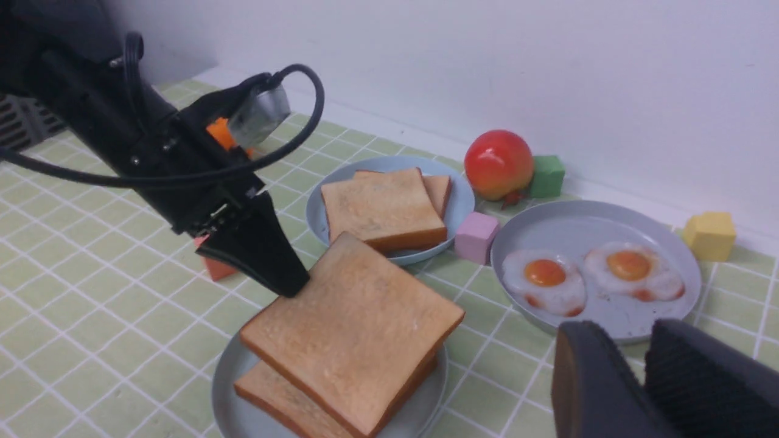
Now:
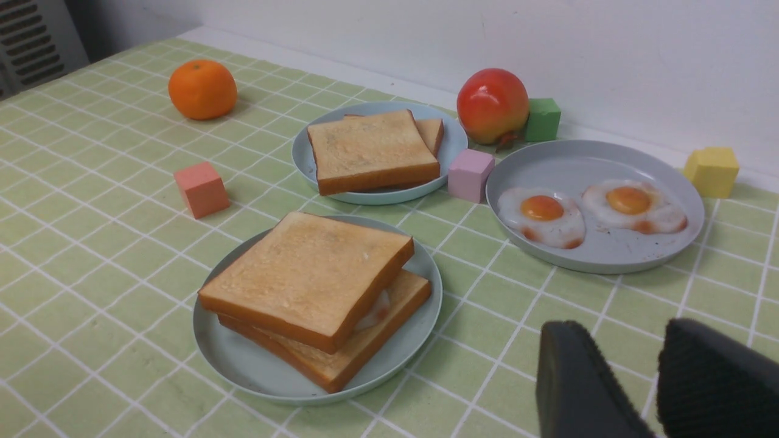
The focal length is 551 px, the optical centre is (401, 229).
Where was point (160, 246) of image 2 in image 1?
[180, 310]
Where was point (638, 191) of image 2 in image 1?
[638, 256]
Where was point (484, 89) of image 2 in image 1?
[491, 151]
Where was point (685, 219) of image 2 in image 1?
[683, 286]
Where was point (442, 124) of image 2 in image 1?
[449, 181]
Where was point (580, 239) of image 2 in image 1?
[581, 307]
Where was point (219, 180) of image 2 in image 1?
hidden
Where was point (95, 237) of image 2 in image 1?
[118, 300]
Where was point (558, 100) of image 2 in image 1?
[563, 157]
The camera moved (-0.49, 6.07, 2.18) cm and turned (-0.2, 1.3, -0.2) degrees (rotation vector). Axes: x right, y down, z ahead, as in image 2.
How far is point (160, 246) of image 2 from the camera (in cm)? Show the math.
Match in image 1: (180, 310)
Lens distortion: small
Corrected for the turn = (180, 310) rotated by (0.2, -1.3, 0.2) degrees = (165, 308)
Shift in y = 308 - 246 = 62 px
Pixels from centre = 308 - 229 = 79 px
Depth = (focal length * move down - pixels from centre * move ahead) / shift = (551 * 6.07 - 79 * 2.18) / 62 = (3344.57 - 172.22) / 62 = 3172.35 / 62 = 51.2 cm
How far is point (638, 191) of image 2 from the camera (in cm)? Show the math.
Match in image 1: (638, 256)
Lens distortion: small
Corrected for the turn = (638, 256) rotated by (0.2, -1.3, 0.2) degrees = (623, 255)
Shift in y = 255 - 191 = 64 px
Pixels from centre = 255 - 229 = 26 px
Depth = (focal length * move down - pixels from centre * move ahead) / shift = (551 * 6.07 - 26 * 2.18) / 64 = (3344.57 - 56.68) / 64 = 3287.89 / 64 = 51.4 cm
